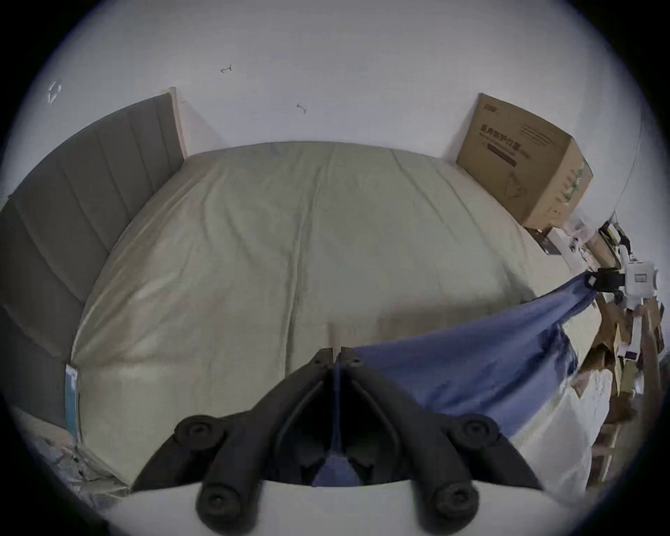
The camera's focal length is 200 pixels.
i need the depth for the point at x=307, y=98 65.1 centimeters
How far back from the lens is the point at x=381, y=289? 32.1 centimeters
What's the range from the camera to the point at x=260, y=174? 54.7 centimeters
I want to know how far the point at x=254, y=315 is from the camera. 26.8 centimeters
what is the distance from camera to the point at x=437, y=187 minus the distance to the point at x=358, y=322 34.3 centimeters
